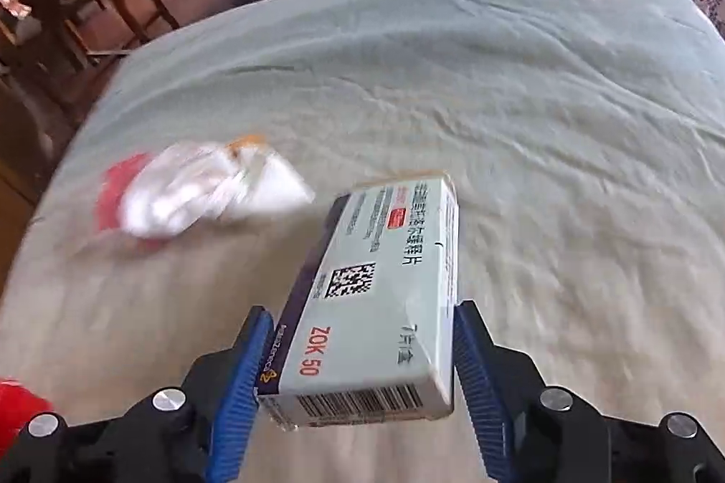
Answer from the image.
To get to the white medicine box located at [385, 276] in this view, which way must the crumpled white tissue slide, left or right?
right
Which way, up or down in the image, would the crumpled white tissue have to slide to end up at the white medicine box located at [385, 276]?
down
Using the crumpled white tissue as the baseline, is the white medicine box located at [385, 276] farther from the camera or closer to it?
closer
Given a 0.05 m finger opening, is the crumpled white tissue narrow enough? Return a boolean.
True
